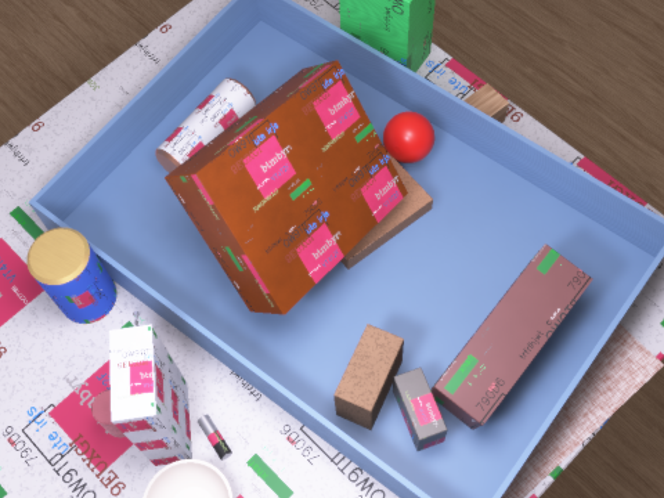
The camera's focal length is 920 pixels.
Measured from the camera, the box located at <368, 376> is 0.931 metres away.
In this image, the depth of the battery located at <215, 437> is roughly 0.978 metres.
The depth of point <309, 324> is 1.040 metres.
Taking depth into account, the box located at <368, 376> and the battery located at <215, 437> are 0.181 metres apart.
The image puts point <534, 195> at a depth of 1.098 metres.
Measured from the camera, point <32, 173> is 1.144 metres away.
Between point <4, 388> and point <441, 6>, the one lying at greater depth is point <441, 6>.
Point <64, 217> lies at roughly 1.107 metres from the camera.
